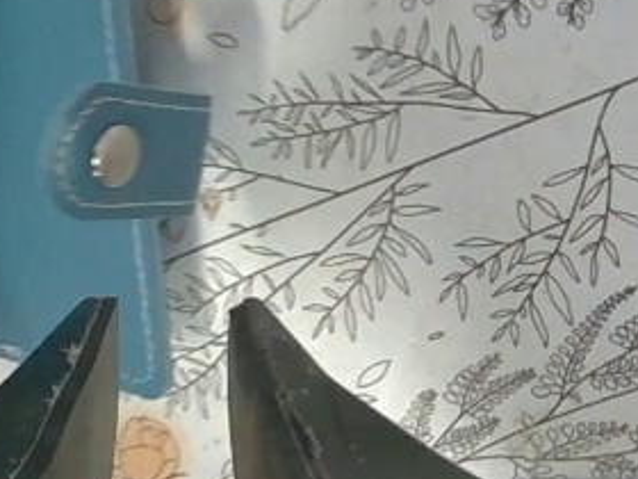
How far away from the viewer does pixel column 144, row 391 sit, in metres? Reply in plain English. Seen from the camera, pixel column 144, row 391 lies at a depth of 0.21 m.
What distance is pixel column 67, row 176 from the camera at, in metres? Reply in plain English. Pixel column 67, row 176 has a depth from the camera of 0.15 m.
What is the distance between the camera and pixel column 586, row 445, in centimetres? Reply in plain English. In camera coordinates, pixel column 586, row 445 has a depth of 20 cm.
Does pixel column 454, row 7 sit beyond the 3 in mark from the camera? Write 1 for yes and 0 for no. 1
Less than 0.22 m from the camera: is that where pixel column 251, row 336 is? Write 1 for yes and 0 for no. 1
